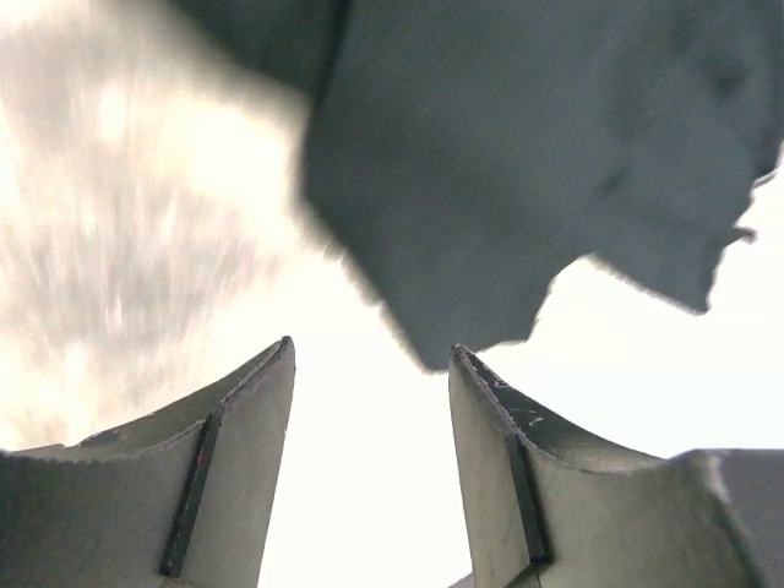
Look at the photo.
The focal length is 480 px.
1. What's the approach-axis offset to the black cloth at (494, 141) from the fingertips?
roughly 13.1 centimeters
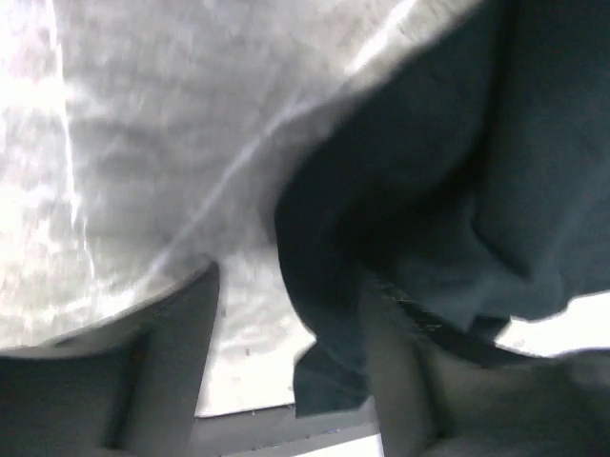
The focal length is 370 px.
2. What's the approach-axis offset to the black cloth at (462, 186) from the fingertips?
roughly 0.8 centimeters
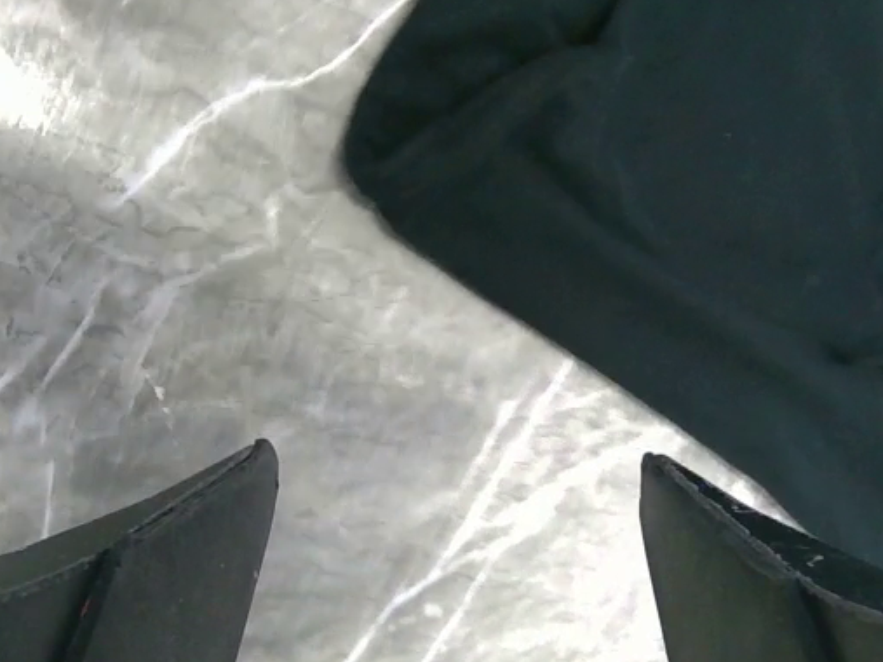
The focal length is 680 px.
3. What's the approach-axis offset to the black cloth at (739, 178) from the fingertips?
roughly 15.3 centimeters
